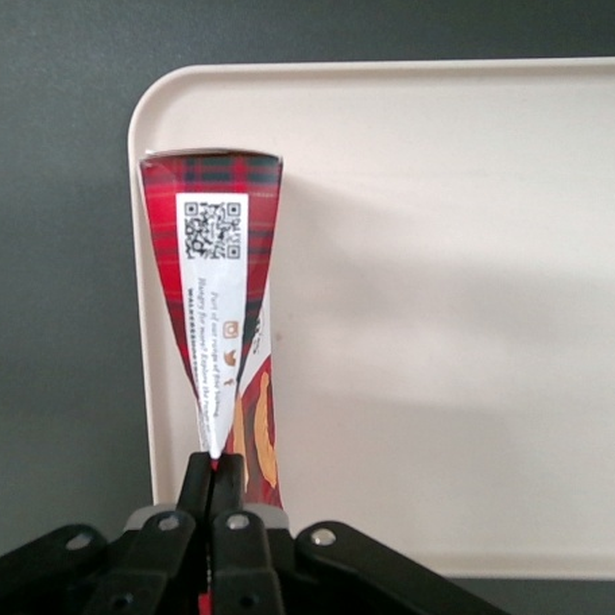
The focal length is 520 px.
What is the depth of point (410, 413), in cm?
27.8
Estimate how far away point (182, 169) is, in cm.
14.1
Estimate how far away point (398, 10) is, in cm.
23.3
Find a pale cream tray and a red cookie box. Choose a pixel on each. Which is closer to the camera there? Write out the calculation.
Pale cream tray: pixel (463, 314), depth ≈ 26.4 cm
Red cookie box: pixel (215, 289), depth ≈ 14.3 cm
Comparison: 14.3 < 26.4
Closer to the camera: red cookie box
